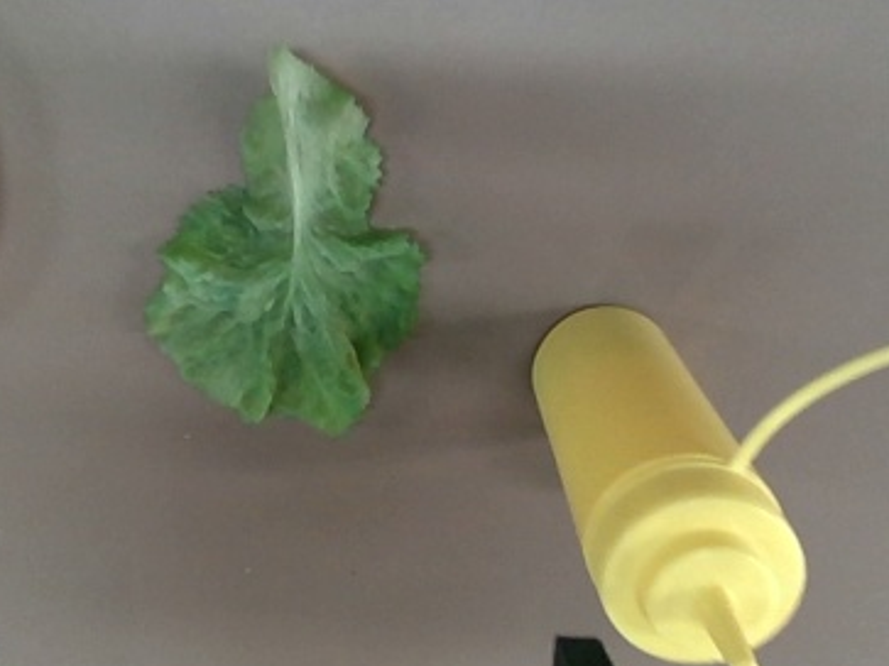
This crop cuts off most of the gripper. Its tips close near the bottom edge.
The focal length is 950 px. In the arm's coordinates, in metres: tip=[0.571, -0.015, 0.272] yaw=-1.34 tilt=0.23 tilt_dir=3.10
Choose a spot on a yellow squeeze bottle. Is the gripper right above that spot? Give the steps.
Yellow squeeze bottle: pixel (691, 549)
Where the gripper would land: (351, 255)
Gap right in the image ≈ 0.106 m
Gap up in the image ≈ -0.047 m
Image right, in the arm's axes = (cos(yaw), sin(yaw)) = (cos(-1.34), sin(-1.34)) = (0.229, -0.973)
Image up, in the arm's axes = (-sin(yaw), cos(yaw)) = (0.973, 0.229)
Move = gap right · image right + gap up · image up = 0.106 · (0.229, -0.973) + (-0.047) · (0.973, 0.229) = (-0.021, -0.114) m
New position = tip + move = (0.571, -0.015) + (-0.021, -0.114) = (0.550, -0.129) m
Length of the move = √((-0.021)² + (-0.114)²) = 0.116 m
Lined up (within 0.02 m)? 0.116 ≥ 0.02, so no
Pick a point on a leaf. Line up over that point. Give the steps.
Leaf: pixel (282, 299)
Where the gripper would land: (351, 255)
Gap right in the image ≈ -0.031 m
Gap up in the image ≈ -0.022 m
Image right, in the arm's axes = (cos(yaw), sin(yaw)) = (cos(-1.34), sin(-1.34)) = (0.229, -0.973)
Image up, in the arm's axes = (-sin(yaw), cos(yaw)) = (0.973, 0.229)
Move = gap right · image right + gap up · image up = -0.031 · (0.229, -0.973) + (-0.022) · (0.973, 0.229) = (-0.029, 0.025) m
New position = tip + move = (0.571, -0.015) + (-0.029, 0.025) = (0.542, 0.010) m
Length of the move = √((-0.029)² + 0.025²) = 0.038 m
Lined up to begin with (within 0.02 m)? 0.038 ≥ 0.02, so no
